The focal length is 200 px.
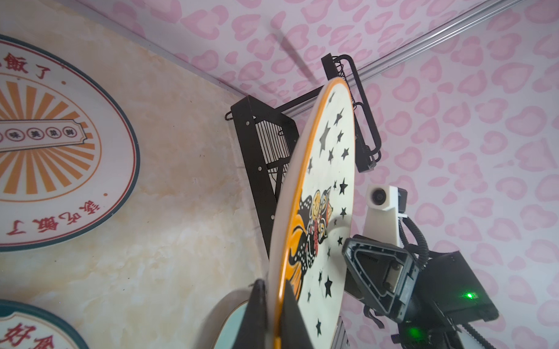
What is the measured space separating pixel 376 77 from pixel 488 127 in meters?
0.326

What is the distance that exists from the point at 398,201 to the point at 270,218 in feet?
0.734

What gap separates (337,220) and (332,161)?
0.204 ft

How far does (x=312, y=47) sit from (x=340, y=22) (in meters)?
0.077

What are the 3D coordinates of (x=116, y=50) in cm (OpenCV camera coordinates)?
(-23.2, -16.5, 28.1)

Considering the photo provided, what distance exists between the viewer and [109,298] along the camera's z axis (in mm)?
201

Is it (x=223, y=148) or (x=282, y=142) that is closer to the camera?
(x=223, y=148)

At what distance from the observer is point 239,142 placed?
0.444 meters

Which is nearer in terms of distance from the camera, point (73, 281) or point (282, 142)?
point (73, 281)

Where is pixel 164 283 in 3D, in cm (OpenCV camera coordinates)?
(-14.5, 12.8, 25.2)

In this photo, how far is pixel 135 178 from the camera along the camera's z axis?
238 mm

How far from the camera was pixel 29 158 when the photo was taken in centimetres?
17.5

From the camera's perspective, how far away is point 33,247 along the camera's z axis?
155 mm

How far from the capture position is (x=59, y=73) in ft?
0.673

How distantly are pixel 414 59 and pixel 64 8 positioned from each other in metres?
0.801

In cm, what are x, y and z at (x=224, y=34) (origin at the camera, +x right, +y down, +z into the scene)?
(-10.9, -25.8, 40.1)

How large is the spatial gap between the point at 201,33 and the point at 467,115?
2.346 feet

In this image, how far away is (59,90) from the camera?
20.6 cm

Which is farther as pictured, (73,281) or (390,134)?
(390,134)

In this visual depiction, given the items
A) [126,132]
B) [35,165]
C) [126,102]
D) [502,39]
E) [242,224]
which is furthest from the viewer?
[502,39]

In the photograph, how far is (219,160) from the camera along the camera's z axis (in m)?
0.406

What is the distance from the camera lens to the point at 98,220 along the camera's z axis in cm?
19.7

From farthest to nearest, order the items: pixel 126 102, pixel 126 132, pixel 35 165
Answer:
pixel 126 102 > pixel 126 132 > pixel 35 165
